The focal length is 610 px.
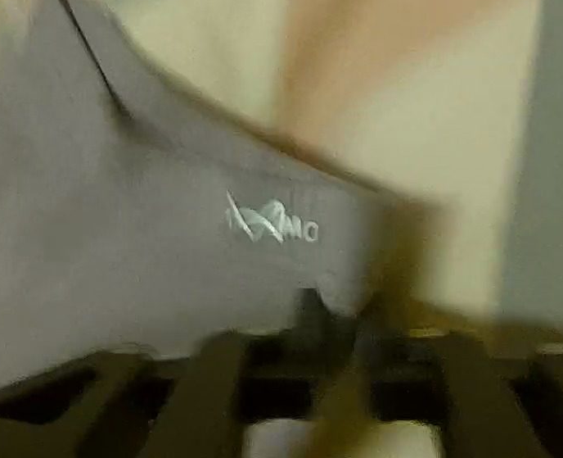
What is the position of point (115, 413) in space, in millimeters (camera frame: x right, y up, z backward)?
(-21, -24, -74)

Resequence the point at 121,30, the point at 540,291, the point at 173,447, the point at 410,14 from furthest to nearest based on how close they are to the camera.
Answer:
the point at 121,30 > the point at 410,14 > the point at 540,291 > the point at 173,447

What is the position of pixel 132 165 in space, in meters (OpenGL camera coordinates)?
(-0.052, 0.021, -0.206)

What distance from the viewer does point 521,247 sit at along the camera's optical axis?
0.444ft

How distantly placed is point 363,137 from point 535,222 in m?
0.058

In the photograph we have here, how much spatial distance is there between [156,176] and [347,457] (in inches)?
4.29

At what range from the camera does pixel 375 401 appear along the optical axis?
9.3cm

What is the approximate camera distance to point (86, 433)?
66 mm

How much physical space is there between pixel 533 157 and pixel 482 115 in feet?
0.061

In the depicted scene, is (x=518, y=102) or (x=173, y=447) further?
(x=518, y=102)

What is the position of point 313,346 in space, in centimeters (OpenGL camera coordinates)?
(0.5, -2.0, -10.0)

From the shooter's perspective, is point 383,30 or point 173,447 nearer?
point 173,447

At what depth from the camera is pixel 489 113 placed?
0.145 m

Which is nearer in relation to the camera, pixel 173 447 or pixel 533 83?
pixel 173 447

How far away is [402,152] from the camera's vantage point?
0.532ft

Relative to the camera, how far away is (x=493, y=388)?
2.97 inches

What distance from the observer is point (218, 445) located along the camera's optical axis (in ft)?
0.218

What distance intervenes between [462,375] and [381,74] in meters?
0.117

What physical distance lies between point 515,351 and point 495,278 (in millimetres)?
18

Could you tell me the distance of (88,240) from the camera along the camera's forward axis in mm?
218

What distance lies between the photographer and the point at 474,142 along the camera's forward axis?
0.147 meters

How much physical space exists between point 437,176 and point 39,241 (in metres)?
0.161

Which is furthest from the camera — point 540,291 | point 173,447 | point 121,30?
point 121,30
